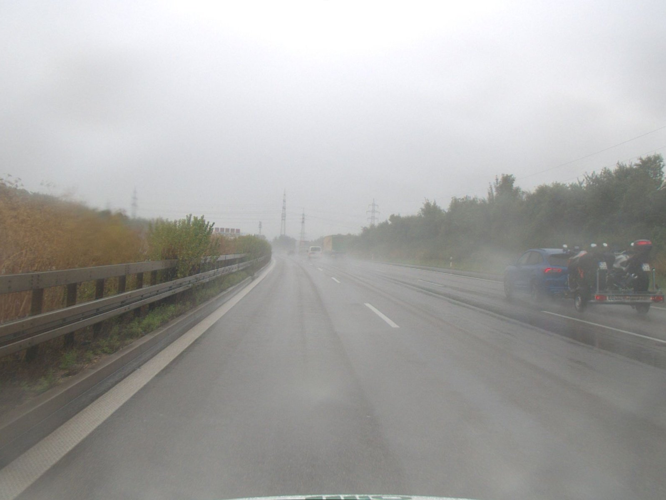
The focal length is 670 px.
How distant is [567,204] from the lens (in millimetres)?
52443

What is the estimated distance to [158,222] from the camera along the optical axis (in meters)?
16.0

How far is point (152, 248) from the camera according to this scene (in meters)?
14.0

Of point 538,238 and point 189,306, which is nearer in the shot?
point 189,306

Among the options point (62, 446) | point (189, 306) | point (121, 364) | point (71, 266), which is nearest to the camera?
point (62, 446)

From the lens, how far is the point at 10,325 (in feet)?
22.4

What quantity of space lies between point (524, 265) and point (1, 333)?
60.5ft

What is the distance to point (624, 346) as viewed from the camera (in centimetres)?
1540

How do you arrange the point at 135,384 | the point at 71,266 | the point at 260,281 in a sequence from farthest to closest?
the point at 260,281 → the point at 71,266 → the point at 135,384

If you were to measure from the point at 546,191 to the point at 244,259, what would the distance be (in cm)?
3025

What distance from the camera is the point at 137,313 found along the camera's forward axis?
44.8 feet

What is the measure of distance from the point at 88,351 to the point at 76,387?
7.55 feet

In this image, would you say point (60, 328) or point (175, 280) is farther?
point (175, 280)

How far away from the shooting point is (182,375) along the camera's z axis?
26.4 ft

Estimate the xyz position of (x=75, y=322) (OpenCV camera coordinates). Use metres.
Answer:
(-3.20, 0.85, 8.31)

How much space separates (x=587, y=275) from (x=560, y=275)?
2.27 feet

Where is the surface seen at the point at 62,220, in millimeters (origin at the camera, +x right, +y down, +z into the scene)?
(-3476, -364, 8584)

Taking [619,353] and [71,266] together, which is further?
[619,353]

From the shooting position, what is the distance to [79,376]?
292 inches

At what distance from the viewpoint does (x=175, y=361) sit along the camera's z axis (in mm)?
9218

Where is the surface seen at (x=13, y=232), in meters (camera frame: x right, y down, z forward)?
(-3.56, -0.18, 7.44)

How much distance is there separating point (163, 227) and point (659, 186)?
109 ft

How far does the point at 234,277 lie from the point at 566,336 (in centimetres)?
1284
